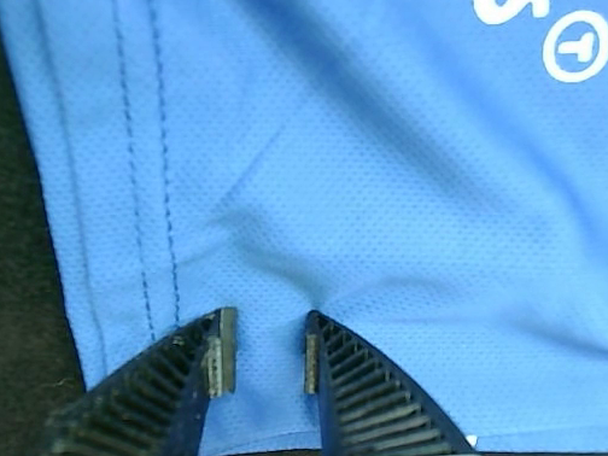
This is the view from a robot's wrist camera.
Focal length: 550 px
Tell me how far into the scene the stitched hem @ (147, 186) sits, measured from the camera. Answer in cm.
12.0 cm, roughly.
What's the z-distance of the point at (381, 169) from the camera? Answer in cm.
It's roughly 12.7 cm from the lens.
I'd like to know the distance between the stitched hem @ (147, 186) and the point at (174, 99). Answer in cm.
My estimate is 2.0 cm.
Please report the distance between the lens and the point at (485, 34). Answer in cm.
Depth: 12.4 cm.
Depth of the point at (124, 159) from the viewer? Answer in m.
About 0.118 m from the camera.
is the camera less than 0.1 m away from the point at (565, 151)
No.
